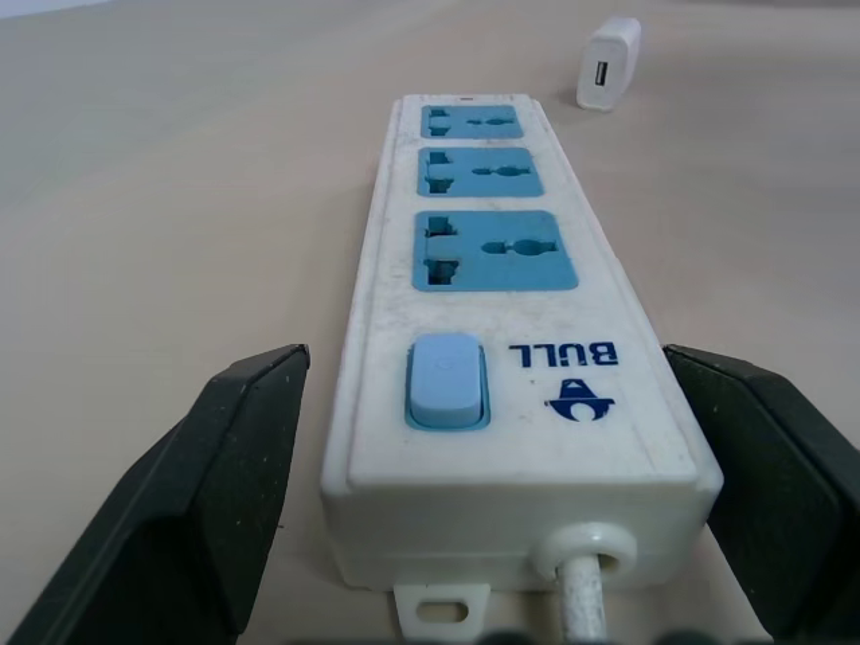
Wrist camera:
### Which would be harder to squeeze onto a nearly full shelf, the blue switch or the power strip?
the power strip

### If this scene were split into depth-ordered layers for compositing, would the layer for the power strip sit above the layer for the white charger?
yes

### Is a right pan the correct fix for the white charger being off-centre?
yes

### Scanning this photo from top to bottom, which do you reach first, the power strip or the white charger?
the white charger

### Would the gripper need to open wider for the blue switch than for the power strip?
no

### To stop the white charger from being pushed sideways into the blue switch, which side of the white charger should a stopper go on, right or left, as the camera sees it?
left

